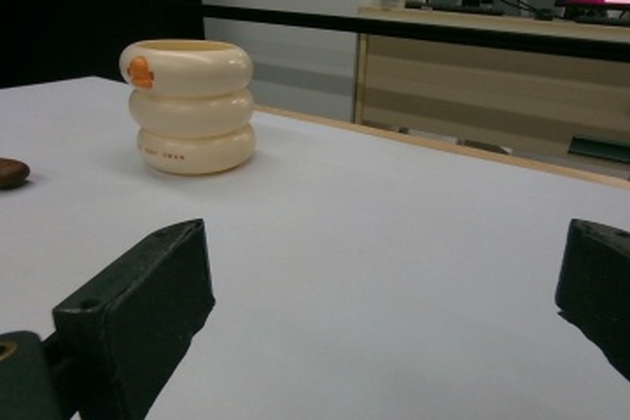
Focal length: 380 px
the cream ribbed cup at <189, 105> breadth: 9.8 cm.
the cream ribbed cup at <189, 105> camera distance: 29.8 cm.
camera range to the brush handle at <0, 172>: 27.9 cm.
